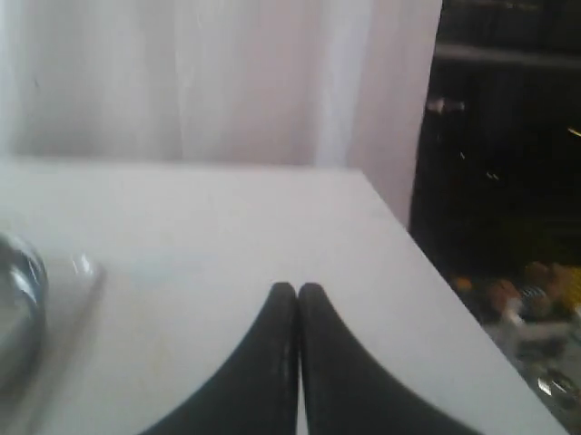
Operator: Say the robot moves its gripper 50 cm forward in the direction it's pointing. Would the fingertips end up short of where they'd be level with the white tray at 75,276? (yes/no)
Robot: No
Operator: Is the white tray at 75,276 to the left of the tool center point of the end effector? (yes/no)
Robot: Yes
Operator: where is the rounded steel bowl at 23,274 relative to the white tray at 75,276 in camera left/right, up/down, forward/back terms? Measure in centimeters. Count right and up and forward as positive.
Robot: -1.9, 1.2, -5.8
